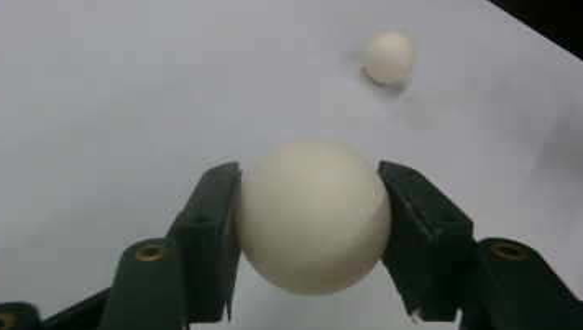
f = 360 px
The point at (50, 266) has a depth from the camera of 158 millimetres.
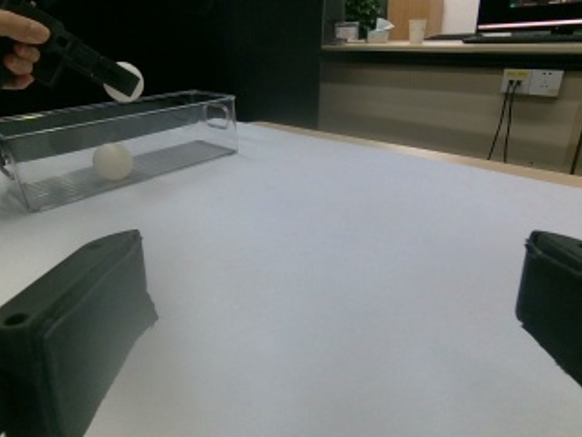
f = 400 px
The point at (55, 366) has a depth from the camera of 56 millimetres.
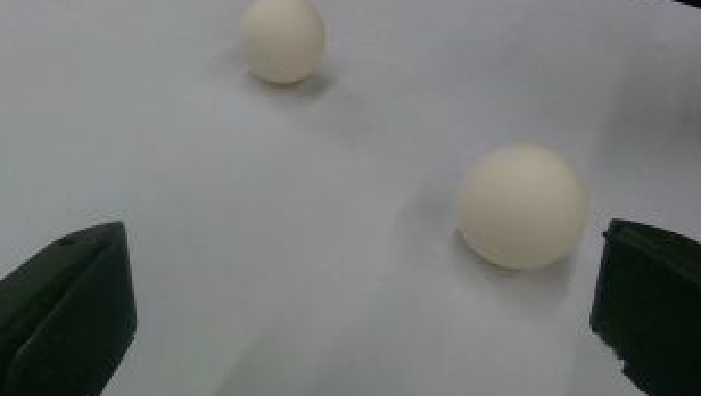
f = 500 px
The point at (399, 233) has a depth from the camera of 178 millimetres.
